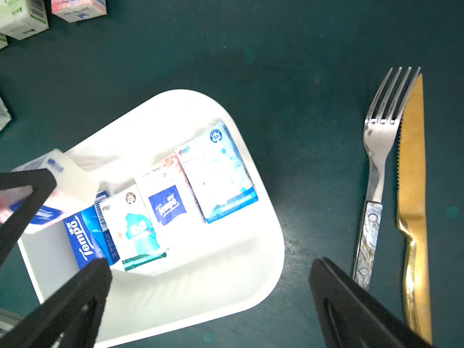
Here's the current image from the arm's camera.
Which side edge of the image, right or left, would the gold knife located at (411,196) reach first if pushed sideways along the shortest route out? right
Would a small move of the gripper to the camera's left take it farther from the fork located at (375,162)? yes
